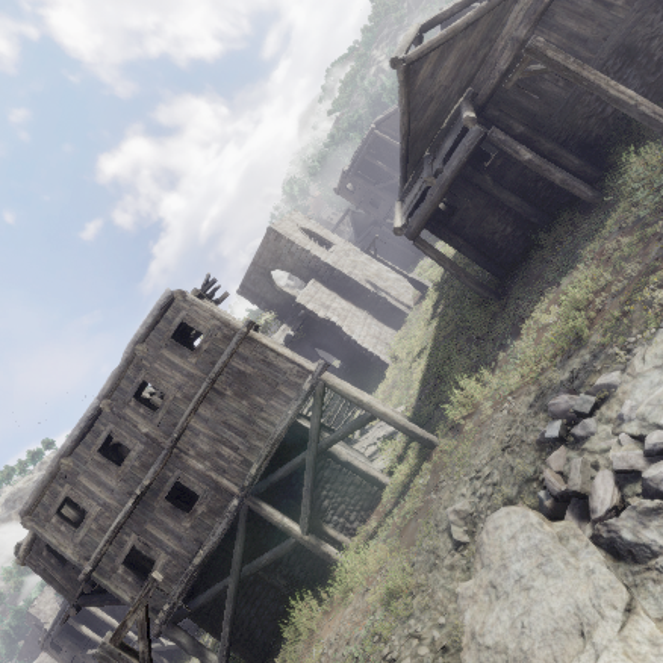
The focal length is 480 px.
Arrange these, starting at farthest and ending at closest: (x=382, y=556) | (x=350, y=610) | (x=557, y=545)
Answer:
(x=382, y=556) → (x=350, y=610) → (x=557, y=545)

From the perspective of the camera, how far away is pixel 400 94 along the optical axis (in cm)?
1754

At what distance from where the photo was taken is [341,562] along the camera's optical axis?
15.5 m

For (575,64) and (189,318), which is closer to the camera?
(575,64)

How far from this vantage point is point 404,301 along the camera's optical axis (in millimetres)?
34766

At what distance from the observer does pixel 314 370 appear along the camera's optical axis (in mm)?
16232

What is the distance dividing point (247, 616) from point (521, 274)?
15690 mm

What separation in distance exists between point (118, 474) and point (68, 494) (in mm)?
1756

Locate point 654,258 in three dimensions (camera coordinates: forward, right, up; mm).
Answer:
(10696, 6740, 1566)

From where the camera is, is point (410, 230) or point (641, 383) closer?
point (641, 383)

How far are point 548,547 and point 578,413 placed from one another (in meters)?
2.90

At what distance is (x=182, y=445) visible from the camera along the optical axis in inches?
619

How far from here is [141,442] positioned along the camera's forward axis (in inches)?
619

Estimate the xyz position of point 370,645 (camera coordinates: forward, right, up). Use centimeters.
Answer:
(1093, 80, -687)

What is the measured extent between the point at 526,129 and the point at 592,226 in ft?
14.8

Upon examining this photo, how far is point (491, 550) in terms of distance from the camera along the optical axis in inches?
391

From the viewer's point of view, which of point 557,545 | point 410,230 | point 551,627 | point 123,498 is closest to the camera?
point 551,627

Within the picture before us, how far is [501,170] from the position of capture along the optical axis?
18134mm

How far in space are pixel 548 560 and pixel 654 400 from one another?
3.23 m

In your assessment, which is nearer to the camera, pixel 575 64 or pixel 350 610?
pixel 575 64

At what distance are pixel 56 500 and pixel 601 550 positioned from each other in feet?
49.9

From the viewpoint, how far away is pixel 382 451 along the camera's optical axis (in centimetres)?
2049

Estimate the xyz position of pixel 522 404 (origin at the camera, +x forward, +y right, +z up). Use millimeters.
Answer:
(12357, 4649, -1778)
